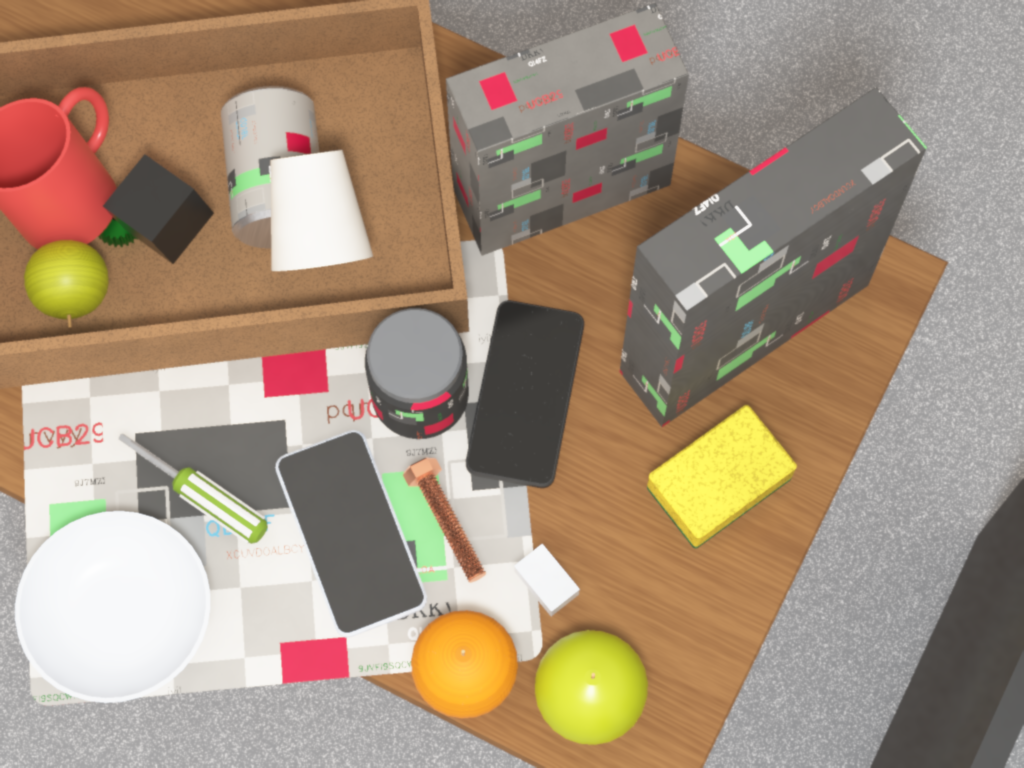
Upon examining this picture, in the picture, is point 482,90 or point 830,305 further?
point 830,305

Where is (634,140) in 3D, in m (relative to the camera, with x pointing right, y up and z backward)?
(0.092, 0.183, -1.685)

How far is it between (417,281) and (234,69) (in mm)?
240

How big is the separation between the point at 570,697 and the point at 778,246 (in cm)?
36.0

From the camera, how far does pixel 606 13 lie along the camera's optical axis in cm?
256.2

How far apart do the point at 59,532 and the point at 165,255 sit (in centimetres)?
22.9

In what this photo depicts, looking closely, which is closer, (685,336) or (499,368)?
(685,336)

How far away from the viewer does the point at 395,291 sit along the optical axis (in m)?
1.772

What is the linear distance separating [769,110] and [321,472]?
988mm

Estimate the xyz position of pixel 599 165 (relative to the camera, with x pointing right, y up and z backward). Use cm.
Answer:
(6.7, 16.6, -170.4)

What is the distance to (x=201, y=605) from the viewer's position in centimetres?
167.0

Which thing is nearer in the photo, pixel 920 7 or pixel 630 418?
pixel 630 418

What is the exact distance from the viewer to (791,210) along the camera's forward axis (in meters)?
1.508

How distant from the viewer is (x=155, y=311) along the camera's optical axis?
176.7 cm

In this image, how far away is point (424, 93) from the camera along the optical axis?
71.88 inches

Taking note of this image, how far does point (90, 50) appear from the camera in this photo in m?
1.772

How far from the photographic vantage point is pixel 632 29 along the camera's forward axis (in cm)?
162.1
